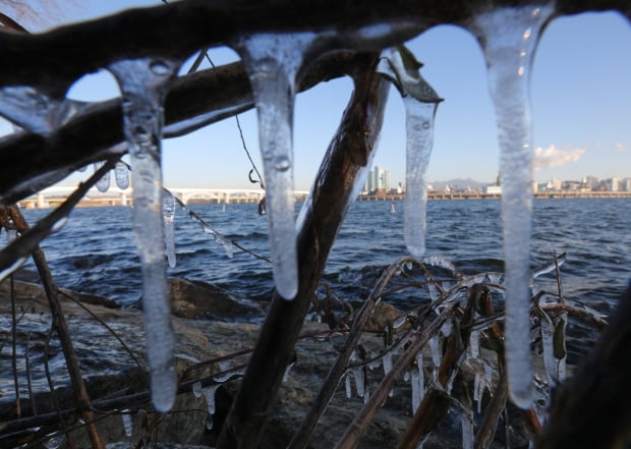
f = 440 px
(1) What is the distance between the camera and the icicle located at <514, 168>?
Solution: Somewhere near 0.223 meters.
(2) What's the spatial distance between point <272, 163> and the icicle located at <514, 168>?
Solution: About 0.126 meters apart.
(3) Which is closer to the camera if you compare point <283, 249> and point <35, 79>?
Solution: Point <35, 79>, I think.
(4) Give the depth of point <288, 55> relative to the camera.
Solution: Looks like 0.205 meters.
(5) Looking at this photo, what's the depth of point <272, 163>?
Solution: I'd estimate 0.245 meters.
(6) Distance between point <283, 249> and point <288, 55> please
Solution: roughly 0.102 meters
